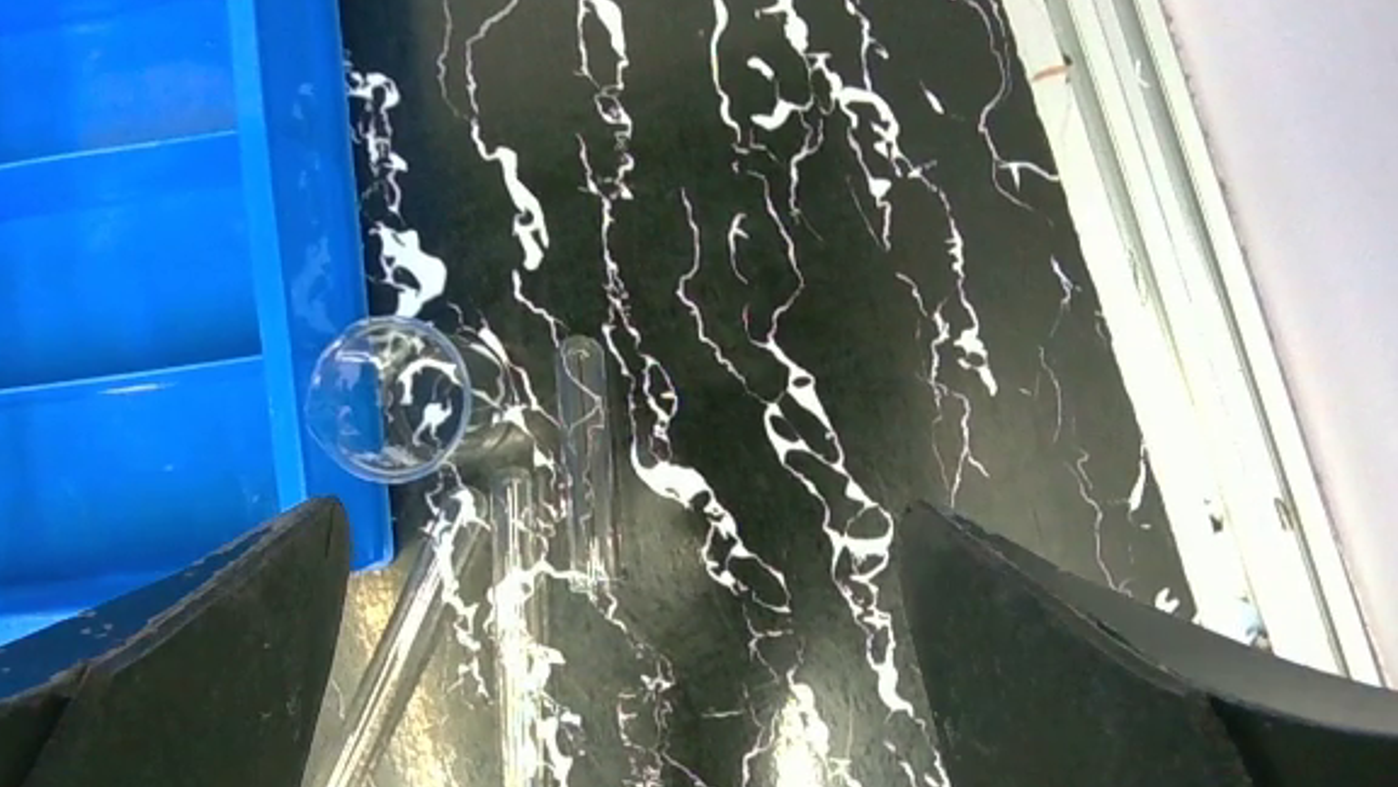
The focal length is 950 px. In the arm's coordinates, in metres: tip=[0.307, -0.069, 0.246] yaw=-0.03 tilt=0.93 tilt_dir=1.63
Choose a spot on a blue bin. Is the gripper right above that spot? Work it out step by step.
Blue bin: at (105, 253)
Spot straight below the gripper: (699, 477)
Gap right in the picture ≈ -0.255 m
Gap up in the picture ≈ 0.097 m
Picture right, in the arm's axes = (cos(yaw), sin(yaw)) = (cos(-0.03), sin(-0.03)) = (1.000, -0.030)
Picture up, in the arm's axes = (-sin(yaw), cos(yaw)) = (0.030, 1.000)
Move = gap right · picture right + gap up · picture up = -0.255 · (1.000, -0.030) + 0.097 · (0.030, 1.000) = (-0.252, 0.105) m
Goal = tip + move = (0.307, -0.069) + (-0.252, 0.105) = (0.055, 0.036) m
Length of the move = √((-0.252)² + 0.105²) = 0.273 m
Lined up (within 0.02 m)? 0.273 ≥ 0.02, so no
